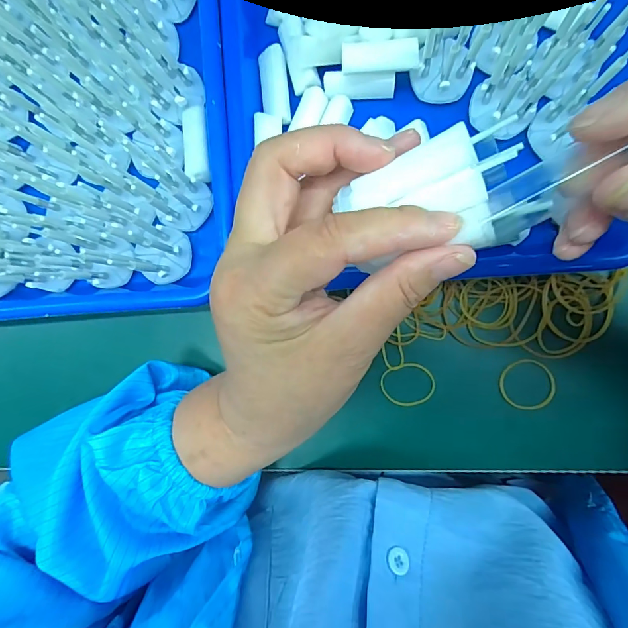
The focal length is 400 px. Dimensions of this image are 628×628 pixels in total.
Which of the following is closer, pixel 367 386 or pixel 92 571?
pixel 92 571

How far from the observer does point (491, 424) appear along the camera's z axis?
0.865ft

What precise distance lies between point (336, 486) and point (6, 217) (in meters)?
0.284

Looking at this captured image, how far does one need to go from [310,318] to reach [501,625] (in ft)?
0.554

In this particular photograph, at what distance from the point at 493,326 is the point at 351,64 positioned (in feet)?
0.606

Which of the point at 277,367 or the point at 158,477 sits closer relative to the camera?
the point at 277,367

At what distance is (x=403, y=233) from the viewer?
0.438 feet

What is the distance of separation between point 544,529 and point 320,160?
0.770 feet

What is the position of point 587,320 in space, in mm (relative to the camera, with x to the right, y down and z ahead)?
(173, 4, 254)

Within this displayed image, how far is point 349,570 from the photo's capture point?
0.604ft

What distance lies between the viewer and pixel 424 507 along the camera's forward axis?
0.226m

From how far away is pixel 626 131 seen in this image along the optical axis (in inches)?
4.42

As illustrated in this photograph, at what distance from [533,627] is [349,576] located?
0.083m

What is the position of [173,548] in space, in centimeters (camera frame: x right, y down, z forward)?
(-7.4, 12.4, 21.3)

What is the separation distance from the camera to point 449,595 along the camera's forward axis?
0.656 ft

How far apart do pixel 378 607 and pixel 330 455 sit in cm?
10.4

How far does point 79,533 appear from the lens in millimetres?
202

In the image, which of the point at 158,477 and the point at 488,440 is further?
the point at 488,440

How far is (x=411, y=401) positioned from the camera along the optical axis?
0.268 m

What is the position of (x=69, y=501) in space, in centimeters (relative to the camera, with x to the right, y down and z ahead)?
(-12.2, 9.4, 20.2)

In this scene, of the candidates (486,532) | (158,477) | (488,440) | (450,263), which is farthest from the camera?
(488,440)

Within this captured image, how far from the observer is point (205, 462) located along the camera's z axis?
196 millimetres

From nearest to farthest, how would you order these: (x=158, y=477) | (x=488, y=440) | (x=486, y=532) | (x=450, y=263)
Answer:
1. (x=450, y=263)
2. (x=158, y=477)
3. (x=486, y=532)
4. (x=488, y=440)
